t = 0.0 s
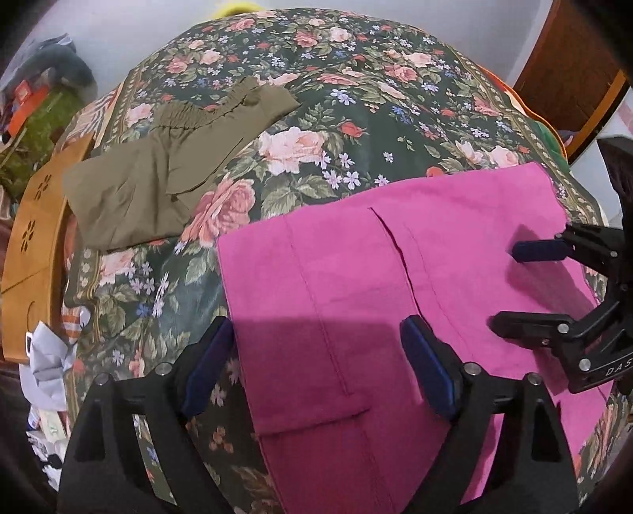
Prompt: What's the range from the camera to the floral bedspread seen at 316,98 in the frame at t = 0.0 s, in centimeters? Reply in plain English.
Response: About 20.1 cm.

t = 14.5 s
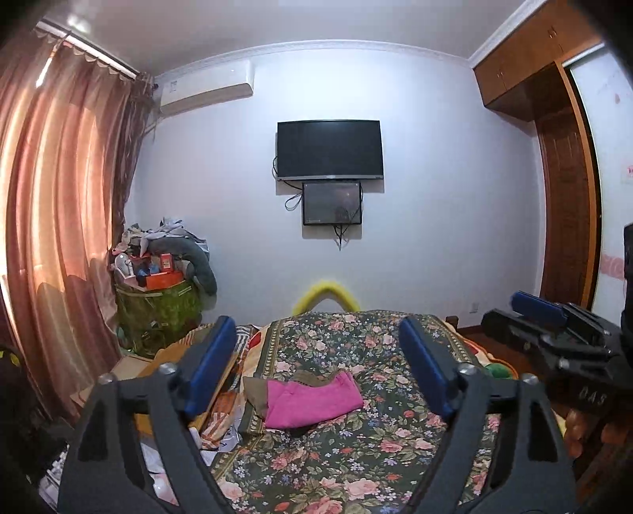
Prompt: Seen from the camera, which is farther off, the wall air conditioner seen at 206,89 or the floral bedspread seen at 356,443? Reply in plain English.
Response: That would be the wall air conditioner.

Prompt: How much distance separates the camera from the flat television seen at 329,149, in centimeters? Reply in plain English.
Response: 156.9 cm.

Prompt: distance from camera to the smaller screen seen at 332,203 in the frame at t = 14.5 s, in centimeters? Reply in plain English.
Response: Close to 160.7 cm.

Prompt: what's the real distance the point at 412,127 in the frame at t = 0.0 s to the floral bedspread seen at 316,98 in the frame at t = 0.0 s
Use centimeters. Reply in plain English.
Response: 10.2 cm

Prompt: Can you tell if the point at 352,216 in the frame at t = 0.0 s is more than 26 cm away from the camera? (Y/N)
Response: N

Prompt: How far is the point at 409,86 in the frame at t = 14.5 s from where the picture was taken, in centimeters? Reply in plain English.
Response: I'd estimate 152.8 cm.

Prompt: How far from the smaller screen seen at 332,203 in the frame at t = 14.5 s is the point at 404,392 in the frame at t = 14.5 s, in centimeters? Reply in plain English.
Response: Estimated: 128.8 cm.

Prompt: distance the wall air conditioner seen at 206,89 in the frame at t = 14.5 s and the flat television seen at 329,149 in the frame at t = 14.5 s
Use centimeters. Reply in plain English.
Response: The distance is about 112.4 cm.

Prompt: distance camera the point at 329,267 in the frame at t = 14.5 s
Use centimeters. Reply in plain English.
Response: It's roughly 175.1 cm from the lens.

